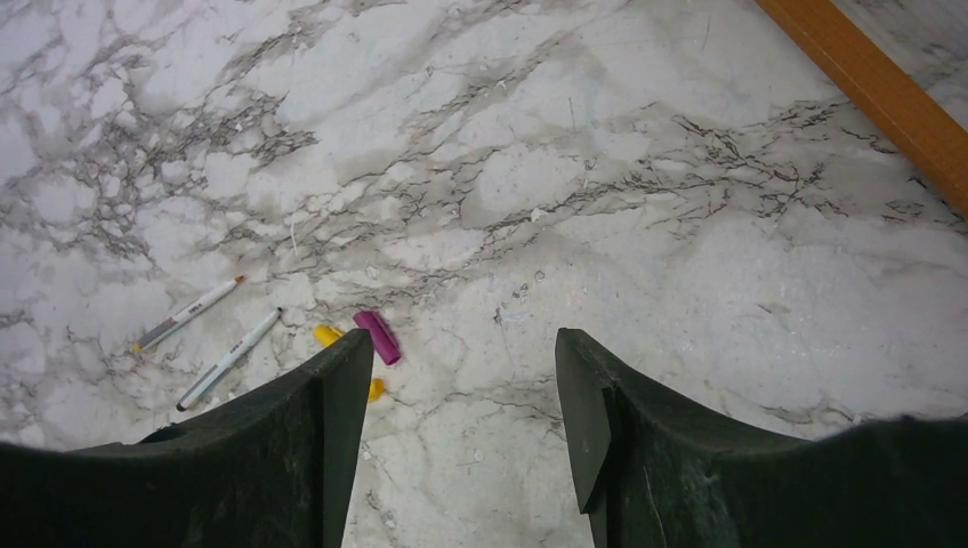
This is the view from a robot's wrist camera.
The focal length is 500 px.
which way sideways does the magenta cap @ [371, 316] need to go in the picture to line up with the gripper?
Right.
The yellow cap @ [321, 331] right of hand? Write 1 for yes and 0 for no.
0
